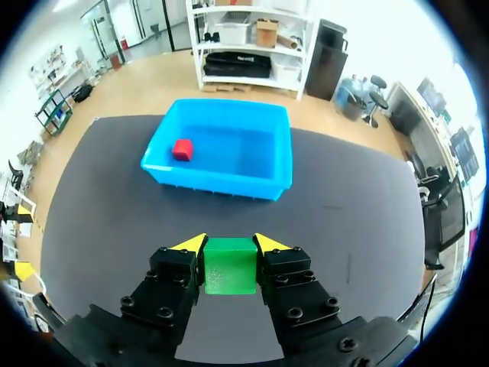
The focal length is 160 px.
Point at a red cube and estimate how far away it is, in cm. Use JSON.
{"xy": [184, 148], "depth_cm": 28.1}
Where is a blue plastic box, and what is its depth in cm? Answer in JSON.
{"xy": [240, 138], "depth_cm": 33.0}
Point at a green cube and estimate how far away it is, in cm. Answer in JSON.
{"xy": [230, 258], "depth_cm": 8.9}
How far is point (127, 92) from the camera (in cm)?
173.4
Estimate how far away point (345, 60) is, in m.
1.018
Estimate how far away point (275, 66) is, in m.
1.297
